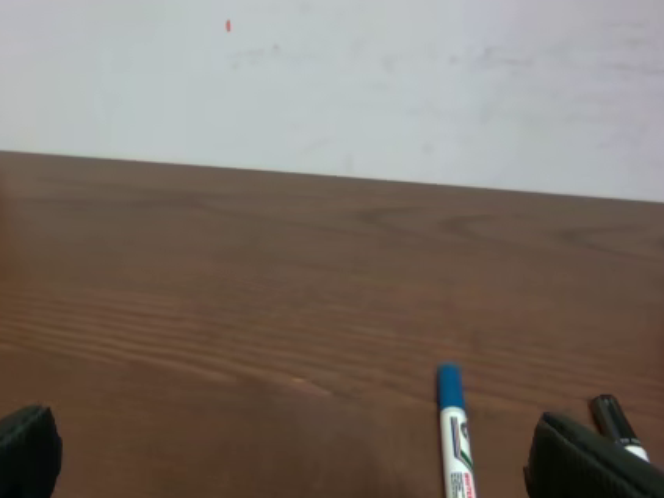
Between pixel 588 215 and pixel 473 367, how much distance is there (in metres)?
0.29

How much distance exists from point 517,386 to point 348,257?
0.19 meters

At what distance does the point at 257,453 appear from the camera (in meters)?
0.28

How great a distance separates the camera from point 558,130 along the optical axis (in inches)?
22.53

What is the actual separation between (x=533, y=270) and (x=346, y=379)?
0.22 meters

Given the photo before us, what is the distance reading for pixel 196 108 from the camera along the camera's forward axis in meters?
0.62

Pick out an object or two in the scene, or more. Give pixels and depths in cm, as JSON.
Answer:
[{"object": "blue marker", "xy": [458, 450], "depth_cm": 27.5}]

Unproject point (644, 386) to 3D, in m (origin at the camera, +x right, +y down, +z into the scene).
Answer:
(0.204, 0.090, 0.347)

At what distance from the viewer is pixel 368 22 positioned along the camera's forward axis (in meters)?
0.54

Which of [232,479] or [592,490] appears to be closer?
[592,490]

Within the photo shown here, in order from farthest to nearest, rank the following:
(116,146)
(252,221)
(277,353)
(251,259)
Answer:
1. (116,146)
2. (252,221)
3. (251,259)
4. (277,353)

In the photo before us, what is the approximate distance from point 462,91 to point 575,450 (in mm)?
532

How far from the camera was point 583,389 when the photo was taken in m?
0.34

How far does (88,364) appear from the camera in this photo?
33.9 centimetres

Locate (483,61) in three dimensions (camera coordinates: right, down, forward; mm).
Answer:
(157, -196, 548)

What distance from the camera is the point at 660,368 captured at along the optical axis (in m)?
0.36

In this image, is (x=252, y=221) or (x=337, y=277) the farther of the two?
(x=252, y=221)

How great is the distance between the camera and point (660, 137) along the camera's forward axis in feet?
1.84
